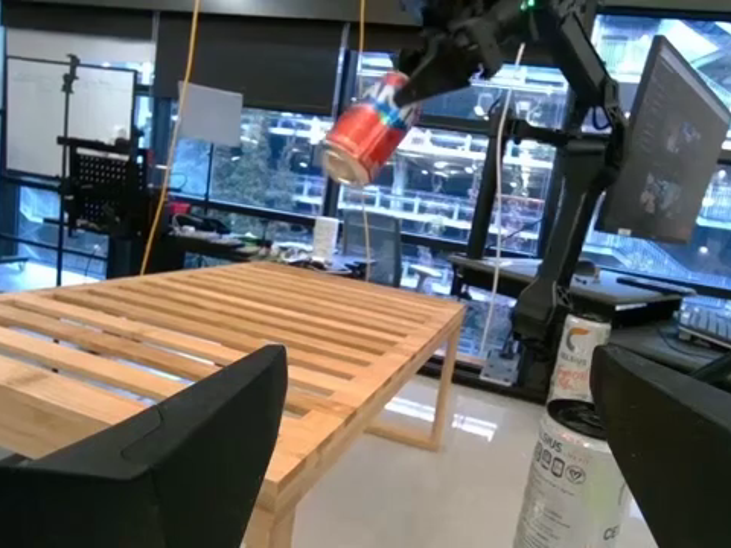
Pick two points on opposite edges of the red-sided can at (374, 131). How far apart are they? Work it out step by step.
Physical size ≈ 6.1 cm
Endpoints: (347, 110), (395, 147)
Apparent size = √((395 - 347)² + (147 - 110)²) = 61 px
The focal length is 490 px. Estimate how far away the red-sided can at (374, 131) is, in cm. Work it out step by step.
Depth = focal length × physical size / apparent size = 490 × 6.1 / 61 = 49.0 cm
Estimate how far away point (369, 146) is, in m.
0.484
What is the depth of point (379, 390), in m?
0.257
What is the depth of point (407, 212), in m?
3.412
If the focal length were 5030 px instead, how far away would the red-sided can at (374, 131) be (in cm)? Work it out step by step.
Depth = focal length × physical size / apparent size = 5030 × 6.1 / 61 = 503.0 cm
